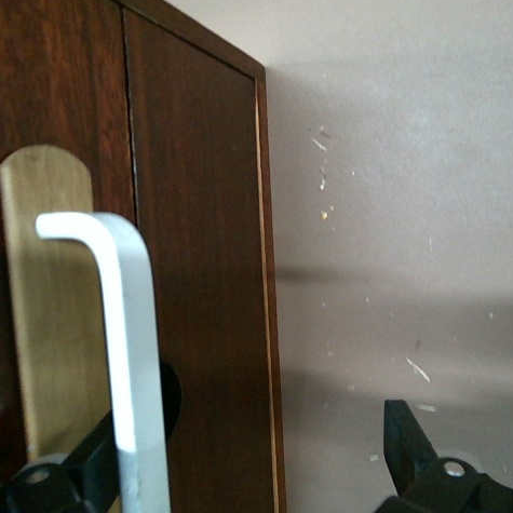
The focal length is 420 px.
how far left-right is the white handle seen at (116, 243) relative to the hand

left: 37 mm

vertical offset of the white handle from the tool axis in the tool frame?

up: 70 mm

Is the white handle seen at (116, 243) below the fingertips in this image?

no

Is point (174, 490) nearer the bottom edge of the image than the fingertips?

yes

